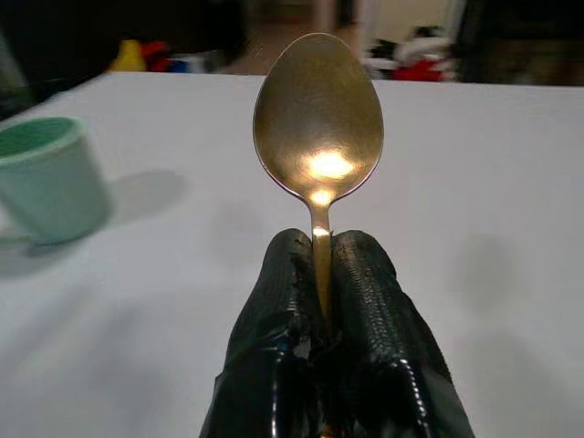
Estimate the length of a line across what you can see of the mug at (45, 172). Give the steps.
Real size ≈ 10.7 cm
Endpoints: (28, 121), (68, 241)
Apparent size = √((68 - 28)² + (241 - 121)²) = 126 px
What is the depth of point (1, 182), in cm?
25.2
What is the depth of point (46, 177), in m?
0.260
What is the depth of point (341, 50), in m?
0.125
